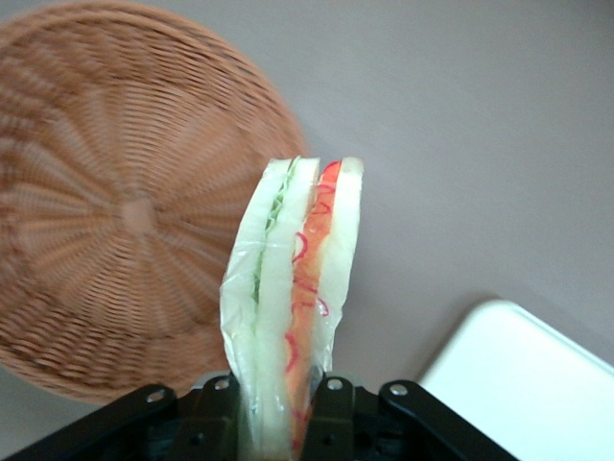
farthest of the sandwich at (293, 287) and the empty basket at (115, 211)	The empty basket.
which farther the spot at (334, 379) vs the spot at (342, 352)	The spot at (342, 352).
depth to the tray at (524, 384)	34.6 centimeters.
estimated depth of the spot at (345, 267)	13.3 centimeters.
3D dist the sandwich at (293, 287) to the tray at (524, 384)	32.4 centimeters.
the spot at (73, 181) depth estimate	30.6 centimeters.
